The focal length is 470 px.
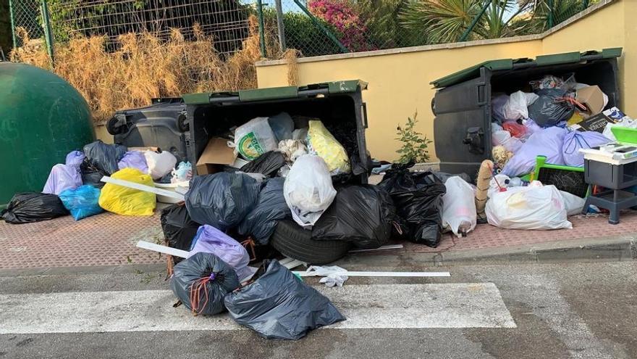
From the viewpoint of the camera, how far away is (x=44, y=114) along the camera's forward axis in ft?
20.8

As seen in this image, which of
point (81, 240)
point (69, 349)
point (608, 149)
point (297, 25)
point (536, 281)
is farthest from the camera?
point (297, 25)

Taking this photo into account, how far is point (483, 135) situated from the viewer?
15.9ft

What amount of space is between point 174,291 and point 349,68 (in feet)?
17.1

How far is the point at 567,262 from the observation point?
365 centimetres

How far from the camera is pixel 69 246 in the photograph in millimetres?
4781

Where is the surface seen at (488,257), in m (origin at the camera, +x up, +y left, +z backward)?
(-0.63, -1.37, -3.77)

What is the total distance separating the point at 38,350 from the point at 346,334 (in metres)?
1.88

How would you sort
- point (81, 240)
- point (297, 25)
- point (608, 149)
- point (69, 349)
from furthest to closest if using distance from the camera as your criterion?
point (297, 25)
point (81, 240)
point (608, 149)
point (69, 349)

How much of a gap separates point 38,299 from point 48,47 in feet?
22.2

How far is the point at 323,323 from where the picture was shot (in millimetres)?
2916

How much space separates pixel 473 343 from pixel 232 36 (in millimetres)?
7176

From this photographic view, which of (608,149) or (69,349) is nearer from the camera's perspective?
(69,349)

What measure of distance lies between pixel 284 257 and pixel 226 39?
18.5ft

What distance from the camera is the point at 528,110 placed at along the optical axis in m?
5.39

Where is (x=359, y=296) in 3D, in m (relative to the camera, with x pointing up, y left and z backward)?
(-0.84, -0.29, -3.33)

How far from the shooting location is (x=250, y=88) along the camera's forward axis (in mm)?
8250

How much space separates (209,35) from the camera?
27.9ft

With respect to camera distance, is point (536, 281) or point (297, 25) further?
point (297, 25)

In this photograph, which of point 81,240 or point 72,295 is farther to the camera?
point 81,240

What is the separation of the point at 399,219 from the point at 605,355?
6.31 ft

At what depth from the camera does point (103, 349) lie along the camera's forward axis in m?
2.80

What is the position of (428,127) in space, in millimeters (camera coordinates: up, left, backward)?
(852, -1804, -7625)
